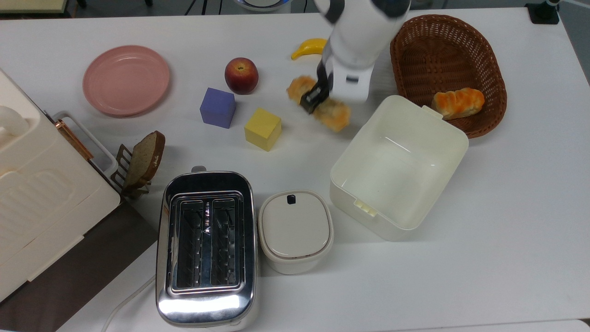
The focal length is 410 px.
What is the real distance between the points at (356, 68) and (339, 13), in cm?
9.4
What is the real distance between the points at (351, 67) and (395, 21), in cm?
11.6
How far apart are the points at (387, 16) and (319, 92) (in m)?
0.24
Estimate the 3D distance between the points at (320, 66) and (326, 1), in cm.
14.2
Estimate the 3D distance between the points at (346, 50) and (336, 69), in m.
0.04
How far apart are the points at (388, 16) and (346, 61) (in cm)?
11.3
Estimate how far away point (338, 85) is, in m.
0.67
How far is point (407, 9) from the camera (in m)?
0.57
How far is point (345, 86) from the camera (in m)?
0.67
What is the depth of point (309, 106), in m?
0.79
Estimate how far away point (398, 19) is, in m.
0.57
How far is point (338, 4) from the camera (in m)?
0.60
